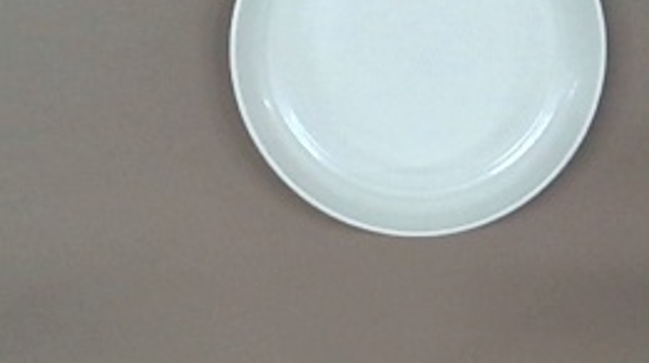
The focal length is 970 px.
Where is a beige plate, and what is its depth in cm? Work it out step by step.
Pixel: (421, 50)
Edges: (230, 49), (607, 49)
Size in pixels = 607 - 230 = 377 px
Physical size ≈ 20.0 cm
Depth = focal length · physical size / size in pixels = 970 · 20.0 / 377 = 51.5 cm
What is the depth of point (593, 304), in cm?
57.0
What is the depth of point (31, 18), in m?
0.530
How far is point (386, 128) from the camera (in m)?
0.541
